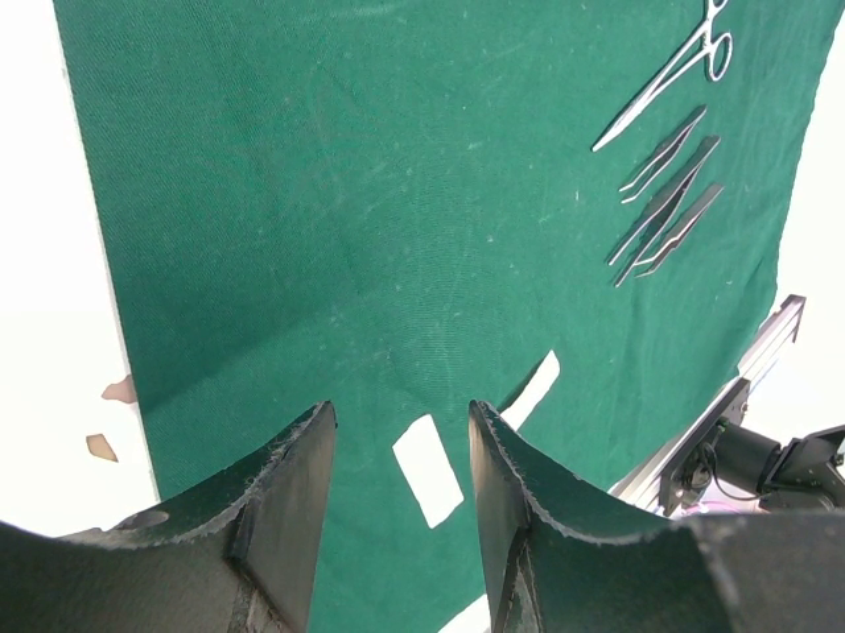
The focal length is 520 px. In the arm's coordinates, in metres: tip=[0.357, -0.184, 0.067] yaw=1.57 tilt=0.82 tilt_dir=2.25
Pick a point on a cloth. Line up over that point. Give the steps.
Cloth: pixel (362, 214)
Spot straight below the gripper: (310, 347)
Error right in the image ≈ 0.024 m
Error up in the image ≈ 0.046 m
Image right, in the arm's axes = (cos(yaw), sin(yaw)) = (cos(1.57), sin(1.57)) = (0.001, 1.000)
Image up, in the arm's axes = (-sin(yaw), cos(yaw)) = (-1.000, 0.001)
Move = error right × image right + error up × image up = 0.024 × (0.001, 1.000) + 0.046 × (-1.000, 0.001) = (-0.046, 0.024) m
New position = tip + move = (0.357, -0.184) + (-0.046, 0.024) = (0.311, -0.160) m
Distance to move = √((-0.046)² + 0.024²) = 0.052 m
Lined up already (within 0.02 m)? 0.052 ≥ 0.02, so no
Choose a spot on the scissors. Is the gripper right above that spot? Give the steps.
Scissors: pixel (643, 95)
Spot straight below the gripper: (310, 347)
Error right in the image ≈ 0.213 m
Error up in the image ≈ 0.094 m
Image right, in the arm's axes = (cos(yaw), sin(yaw)) = (cos(1.57), sin(1.57)) = (0.001, 1.000)
Image up, in the arm's axes = (-sin(yaw), cos(yaw)) = (-1.000, 0.001)
Move = error right × image right + error up × image up = 0.213 × (0.001, 1.000) + 0.094 × (-1.000, 0.001) = (-0.094, 0.213) m
New position = tip + move = (0.357, -0.184) + (-0.094, 0.213) = (0.263, 0.029) m
Distance to move = √((-0.094)² + 0.213²) = 0.233 m
Lined up (within 0.02 m)? 0.233 ≥ 0.02, so no
